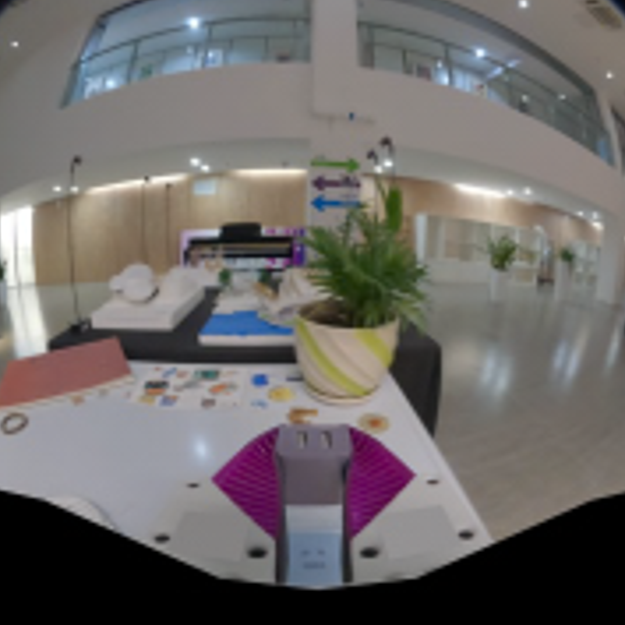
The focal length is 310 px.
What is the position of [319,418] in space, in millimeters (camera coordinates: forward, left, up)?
(480, -11, -171)

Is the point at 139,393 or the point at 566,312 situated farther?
the point at 566,312

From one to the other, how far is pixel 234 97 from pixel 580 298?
282.30 inches

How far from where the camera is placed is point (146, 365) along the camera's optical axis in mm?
621

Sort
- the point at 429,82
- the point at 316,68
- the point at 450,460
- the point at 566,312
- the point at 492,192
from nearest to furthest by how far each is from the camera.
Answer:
the point at 450,460
the point at 316,68
the point at 429,82
the point at 566,312
the point at 492,192

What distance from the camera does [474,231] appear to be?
5102mm

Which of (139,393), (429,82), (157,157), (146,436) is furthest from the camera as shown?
(157,157)

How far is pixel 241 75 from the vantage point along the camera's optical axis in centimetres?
274.7

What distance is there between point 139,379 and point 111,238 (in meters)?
5.851

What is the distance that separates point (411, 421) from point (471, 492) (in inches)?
43.19

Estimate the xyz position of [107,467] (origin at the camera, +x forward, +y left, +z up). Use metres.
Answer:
(0.309, 0.282, -0.213)

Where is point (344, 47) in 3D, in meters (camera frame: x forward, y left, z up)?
(2.552, -0.351, 3.076)

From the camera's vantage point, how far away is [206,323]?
38.61 inches

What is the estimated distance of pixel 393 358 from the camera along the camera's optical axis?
31.18 inches

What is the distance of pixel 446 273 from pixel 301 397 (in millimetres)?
5466

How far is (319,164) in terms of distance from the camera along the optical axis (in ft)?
10.606

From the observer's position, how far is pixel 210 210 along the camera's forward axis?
16.346 feet

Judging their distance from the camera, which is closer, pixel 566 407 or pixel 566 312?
pixel 566 407

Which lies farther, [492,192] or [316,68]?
[492,192]

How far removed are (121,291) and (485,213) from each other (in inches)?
241.23

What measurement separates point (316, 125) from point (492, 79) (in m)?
3.151

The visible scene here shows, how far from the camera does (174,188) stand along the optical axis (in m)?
4.812

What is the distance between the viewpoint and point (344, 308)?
0.539m
